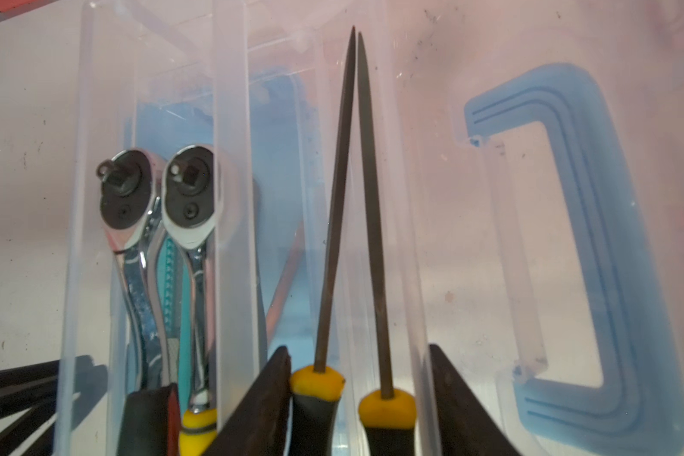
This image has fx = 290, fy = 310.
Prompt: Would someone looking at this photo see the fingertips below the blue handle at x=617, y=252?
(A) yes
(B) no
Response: (A) yes

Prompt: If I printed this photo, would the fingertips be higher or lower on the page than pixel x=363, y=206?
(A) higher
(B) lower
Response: (B) lower

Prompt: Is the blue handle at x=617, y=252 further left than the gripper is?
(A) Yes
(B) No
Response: (B) No

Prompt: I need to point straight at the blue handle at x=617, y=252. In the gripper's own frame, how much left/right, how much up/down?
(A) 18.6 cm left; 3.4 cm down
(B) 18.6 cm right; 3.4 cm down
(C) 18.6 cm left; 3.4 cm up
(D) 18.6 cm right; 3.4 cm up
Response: (B) 18.6 cm right; 3.4 cm down

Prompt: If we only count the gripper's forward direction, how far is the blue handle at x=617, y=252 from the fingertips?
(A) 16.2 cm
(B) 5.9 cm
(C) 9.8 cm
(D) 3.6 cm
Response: (C) 9.8 cm

